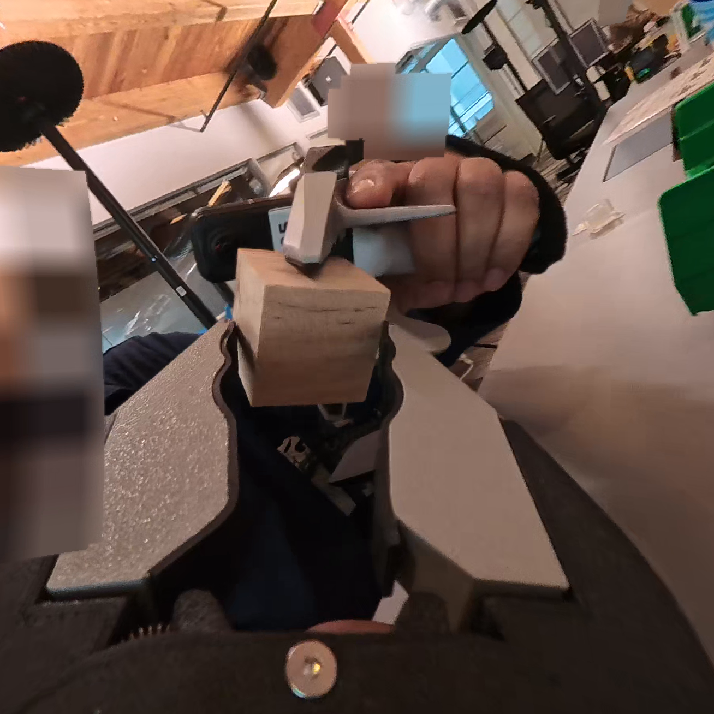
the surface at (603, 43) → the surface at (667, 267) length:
409 cm
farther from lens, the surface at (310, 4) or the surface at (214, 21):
the surface at (310, 4)
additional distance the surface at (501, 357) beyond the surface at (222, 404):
36 cm
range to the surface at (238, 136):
488 cm
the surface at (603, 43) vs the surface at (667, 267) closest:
the surface at (667, 267)
